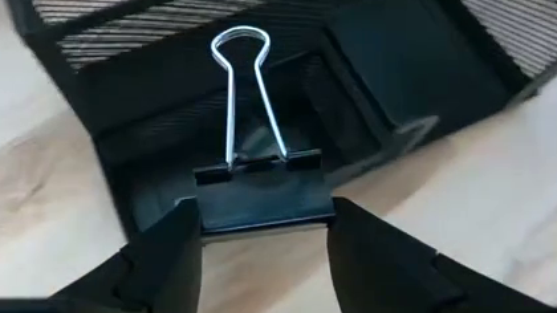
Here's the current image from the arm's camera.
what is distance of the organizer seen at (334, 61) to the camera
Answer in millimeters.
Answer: 226
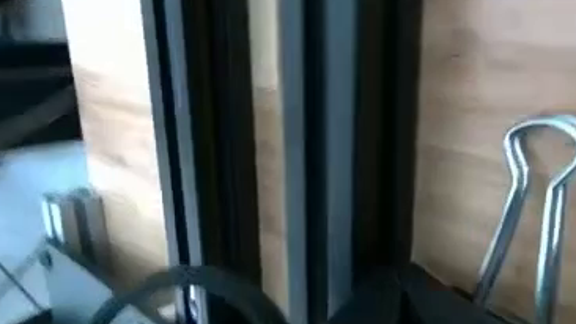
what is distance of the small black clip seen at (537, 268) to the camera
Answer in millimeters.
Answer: 82
